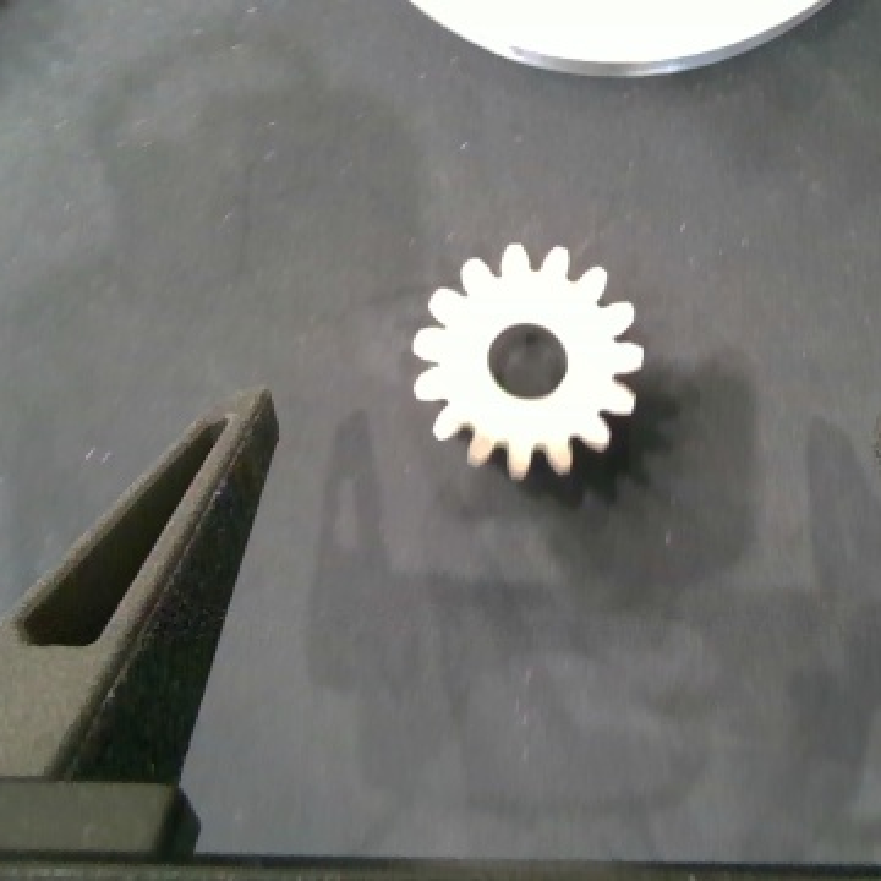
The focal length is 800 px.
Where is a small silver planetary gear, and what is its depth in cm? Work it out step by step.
Pixel: (517, 307)
Opposite edges: (431, 362), (639, 362)
Size in the image = 639 − 431 = 208 px
True size ≈ 3.9 cm
Depth = focal length × true size ÷ size in the image = 800 × 3.9 ÷ 208 = 15.0 cm
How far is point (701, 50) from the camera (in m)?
0.157
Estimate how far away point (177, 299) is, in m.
0.171
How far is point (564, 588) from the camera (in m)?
0.170
